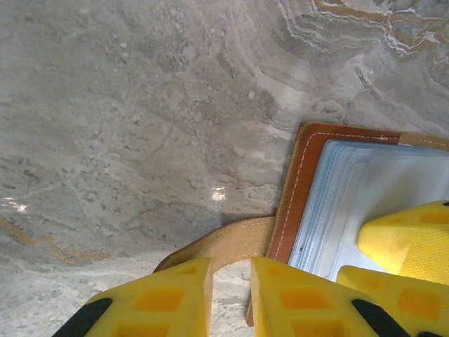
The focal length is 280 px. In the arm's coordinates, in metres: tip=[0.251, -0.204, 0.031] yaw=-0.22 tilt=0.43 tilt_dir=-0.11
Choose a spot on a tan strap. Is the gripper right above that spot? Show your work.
Tan strap: pixel (240, 240)
Where the gripper would land: (212, 241)
Gap right in the picture ≈ 0.013 m
Gap up in the picture ≈ -0.004 m
Picture right, in the arm's axes = (cos(yaw), sin(yaw)) = (cos(-0.22), sin(-0.22)) = (0.976, -0.218)
Picture up, in the arm's axes = (-sin(yaw), cos(yaw)) = (0.218, 0.976)
Move = gap right × picture right + gap up × picture up = 0.013 × (0.976, -0.218) + (-0.004) × (0.218, 0.976) = (0.012, -0.007) m
Goal = tip + move = (0.251, -0.204) + (0.012, -0.007) = (0.263, -0.211) m
Length of the move = √(0.012² + (-0.007)²) = 0.014 m
Lined up (within 0.02 m)? 0.014 < 0.02, so yes
